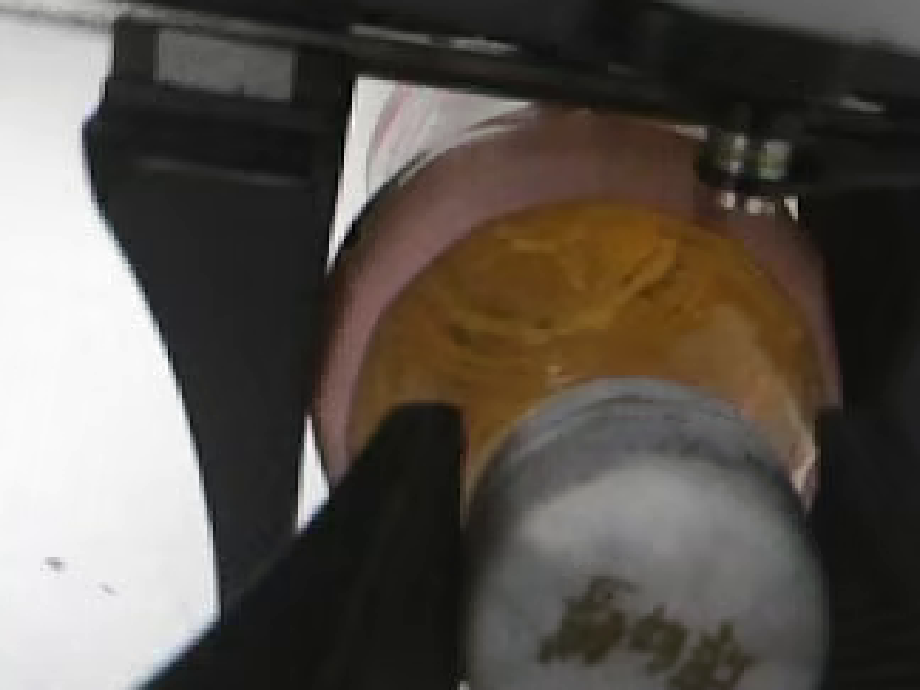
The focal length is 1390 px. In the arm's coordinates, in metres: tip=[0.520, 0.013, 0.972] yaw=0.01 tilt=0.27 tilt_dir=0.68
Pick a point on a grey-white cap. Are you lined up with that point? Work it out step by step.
Grey-white cap: pixel (643, 580)
Where the gripper would land: (646, 524)
Gap right in the image ≈ -0.005 m
Gap up in the image ≈ 0.006 m (measured parallel to the ground, though from here the point appears below the landing spot)
Image right, in the arm's axes = (cos(yaw), sin(yaw)) = (cos(0.01), sin(0.01)) = (1.000, 0.010)
Image up, in the arm's axes = (-sin(yaw), cos(yaw)) = (-0.010, 1.000)
Move = gap right × image right + gap up × image up = -0.005 × (1.000, 0.010) + 0.006 × (-0.010, 1.000) = (-0.005, 0.006) m
Goal = tip + move = (0.520, 0.013) + (-0.005, 0.006) = (0.515, 0.019) m
Length of the move = √((-0.005)² + 0.006²) = 0.008 m
Lined up (within 0.02 m)? 0.008 < 0.02, so yes
